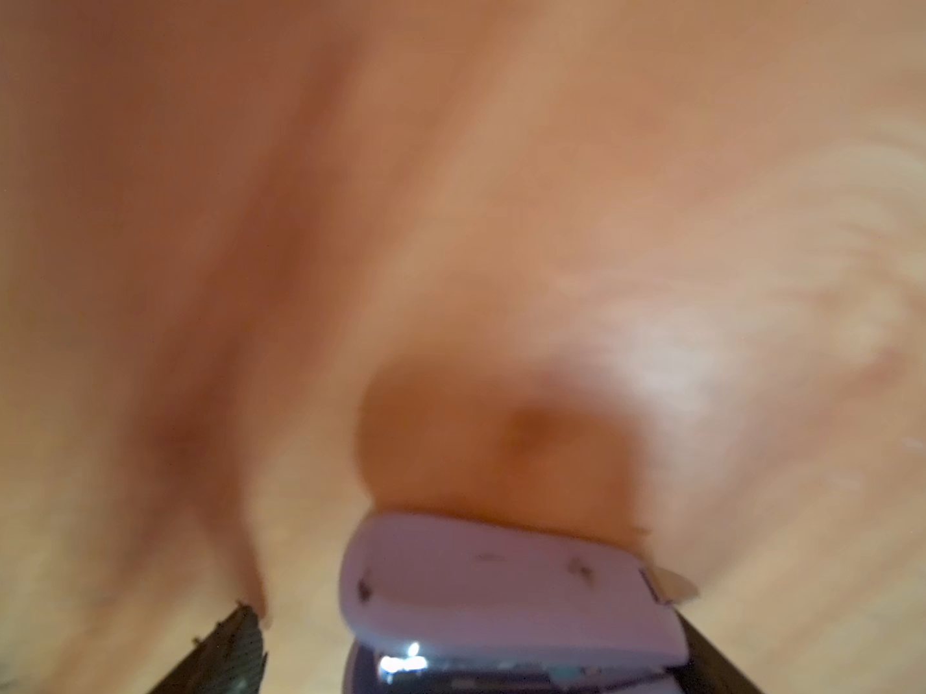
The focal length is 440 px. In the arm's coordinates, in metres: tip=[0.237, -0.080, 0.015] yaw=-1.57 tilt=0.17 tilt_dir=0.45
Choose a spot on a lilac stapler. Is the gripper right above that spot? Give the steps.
Lilac stapler: at (503, 592)
Going straight down, the gripper lands at: (447, 625)
Gap right in the picture ≈ 0.011 m
Gap up in the picture ≈ 0.019 m
Picture right, in the arm's axes = (cos(yaw), sin(yaw)) = (cos(-1.57), sin(-1.57)) = (0.001, -1.000)
Picture up, in the arm's axes = (-sin(yaw), cos(yaw)) = (1.000, 0.001)
Move = gap right × picture right + gap up × picture up = 0.011 × (0.001, -1.000) + 0.019 × (1.000, 0.001) = (0.019, -0.011) m
New position = tip + move = (0.237, -0.080) + (0.019, -0.011) = (0.256, -0.091) m
Distance to move = √(0.019² + (-0.011)²) = 0.022 m
Lined up (within 0.02 m)? 0.022 ≥ 0.02, so no
